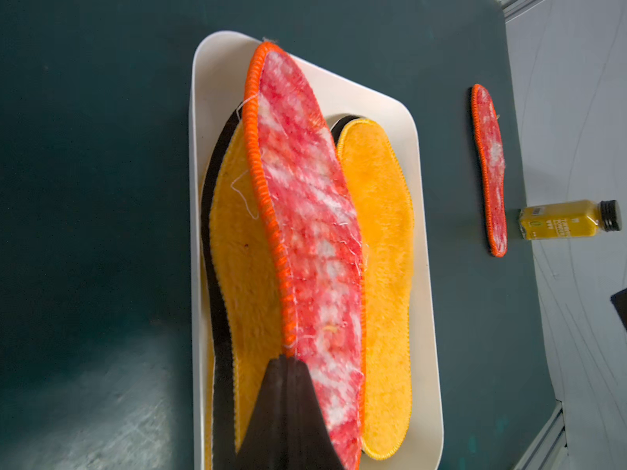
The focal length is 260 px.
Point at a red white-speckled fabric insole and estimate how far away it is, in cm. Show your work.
Pixel: (484, 114)
Edges: (482, 86), (503, 255)
Size in the image = √((503 - 482)² + (255 - 86)²) = 170 px
Real size ≈ 23.1 cm
Distance = focal length · real size / size in the image = 260 · 23.1 / 170 = 35.3 cm
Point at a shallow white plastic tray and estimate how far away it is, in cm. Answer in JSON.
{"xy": [367, 103], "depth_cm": 20.4}
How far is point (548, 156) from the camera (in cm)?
46.7
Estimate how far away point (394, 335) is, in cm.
20.0
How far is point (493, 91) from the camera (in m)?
0.437
